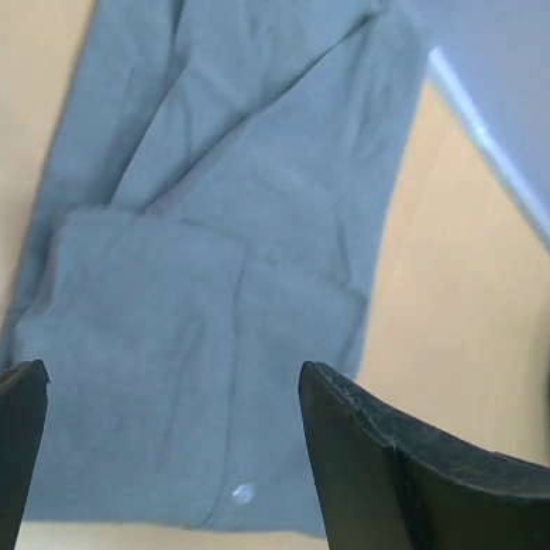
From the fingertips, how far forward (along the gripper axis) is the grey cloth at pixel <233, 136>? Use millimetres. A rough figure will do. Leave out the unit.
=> 213
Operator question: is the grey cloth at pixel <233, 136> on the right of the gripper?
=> yes
